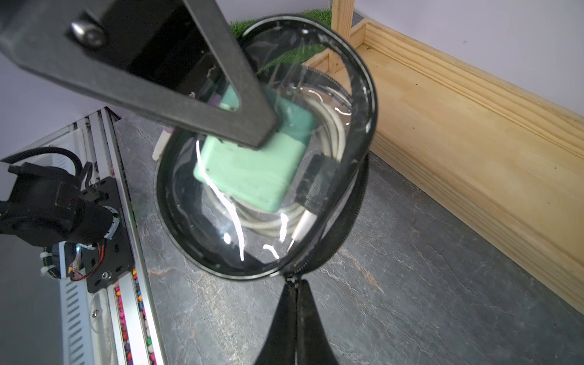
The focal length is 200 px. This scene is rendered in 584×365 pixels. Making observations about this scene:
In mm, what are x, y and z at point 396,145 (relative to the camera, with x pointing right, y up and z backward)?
(168, 48, -334)

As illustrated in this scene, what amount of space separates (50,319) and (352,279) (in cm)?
47.8

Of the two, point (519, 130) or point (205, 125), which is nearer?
point (205, 125)

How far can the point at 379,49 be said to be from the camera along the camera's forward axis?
49.3 cm

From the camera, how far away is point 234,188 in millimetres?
86

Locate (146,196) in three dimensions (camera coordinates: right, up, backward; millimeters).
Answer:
(-289, -36, -401)

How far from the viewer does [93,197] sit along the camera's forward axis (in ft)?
1.31

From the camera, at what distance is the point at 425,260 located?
30.5 centimetres

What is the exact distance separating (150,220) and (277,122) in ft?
1.33

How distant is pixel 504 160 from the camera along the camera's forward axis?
0.35 meters

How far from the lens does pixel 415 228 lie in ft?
1.07

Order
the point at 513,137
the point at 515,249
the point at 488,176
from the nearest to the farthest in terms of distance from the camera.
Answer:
the point at 515,249 → the point at 488,176 → the point at 513,137

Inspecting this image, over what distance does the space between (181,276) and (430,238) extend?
1.306ft

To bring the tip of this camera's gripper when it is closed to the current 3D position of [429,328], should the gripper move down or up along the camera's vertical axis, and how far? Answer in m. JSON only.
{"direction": "down", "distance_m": 0.136}

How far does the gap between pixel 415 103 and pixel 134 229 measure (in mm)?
592

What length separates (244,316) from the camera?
11.76 inches

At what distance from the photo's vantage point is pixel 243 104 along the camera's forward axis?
7.6cm

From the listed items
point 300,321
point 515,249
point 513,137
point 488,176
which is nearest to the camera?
point 300,321

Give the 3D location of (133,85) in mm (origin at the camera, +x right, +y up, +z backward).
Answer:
(-52, 28, -66)

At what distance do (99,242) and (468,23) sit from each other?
0.81 meters

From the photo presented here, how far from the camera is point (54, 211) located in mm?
275

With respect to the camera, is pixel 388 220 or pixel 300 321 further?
pixel 388 220

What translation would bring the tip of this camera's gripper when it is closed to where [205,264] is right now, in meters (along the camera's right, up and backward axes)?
(-0.038, 0.016, 0.009)

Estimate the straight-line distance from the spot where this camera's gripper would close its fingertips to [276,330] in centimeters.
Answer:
3.1

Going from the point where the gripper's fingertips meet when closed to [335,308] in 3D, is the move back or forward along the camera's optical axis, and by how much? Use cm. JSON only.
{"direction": "forward", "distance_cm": 19.6}

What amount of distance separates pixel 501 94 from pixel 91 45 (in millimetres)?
548

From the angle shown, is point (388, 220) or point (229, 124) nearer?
point (229, 124)
